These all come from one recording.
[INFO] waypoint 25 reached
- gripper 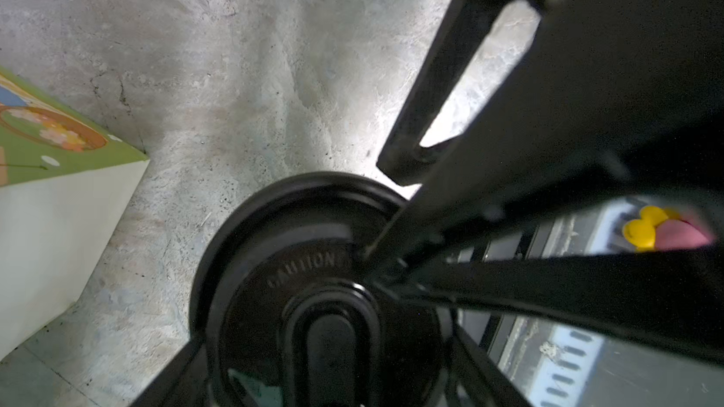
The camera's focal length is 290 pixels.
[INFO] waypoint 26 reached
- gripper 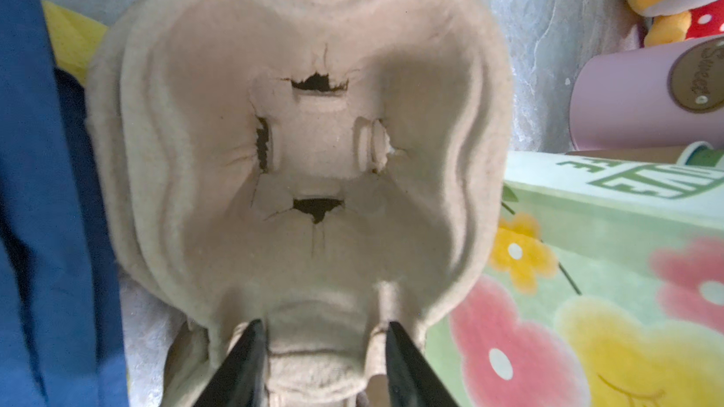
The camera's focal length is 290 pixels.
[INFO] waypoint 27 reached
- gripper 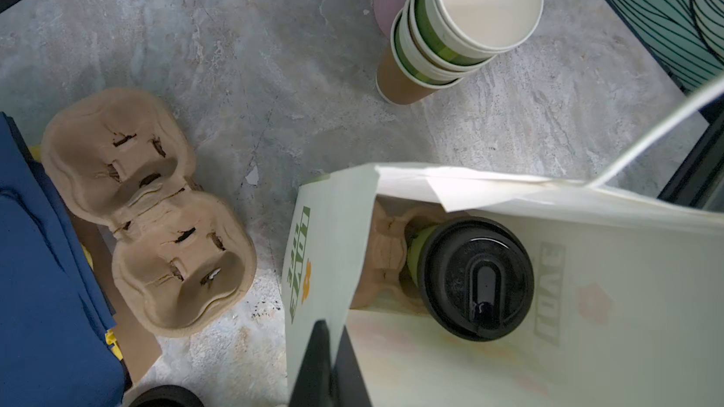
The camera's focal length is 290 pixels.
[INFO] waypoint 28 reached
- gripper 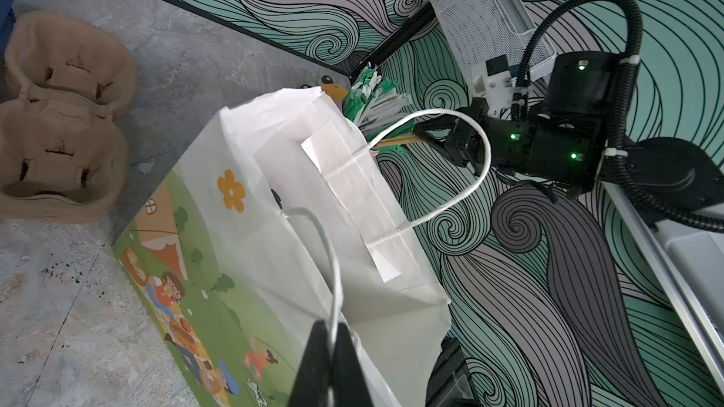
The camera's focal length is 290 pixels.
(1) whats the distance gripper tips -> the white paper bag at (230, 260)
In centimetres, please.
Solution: 12.5
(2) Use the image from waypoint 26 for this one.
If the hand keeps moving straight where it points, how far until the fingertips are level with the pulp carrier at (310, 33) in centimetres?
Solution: 2.5
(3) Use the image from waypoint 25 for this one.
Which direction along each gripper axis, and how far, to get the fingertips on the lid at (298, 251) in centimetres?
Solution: left by 0.7, then up by 3.1, then forward by 0.2
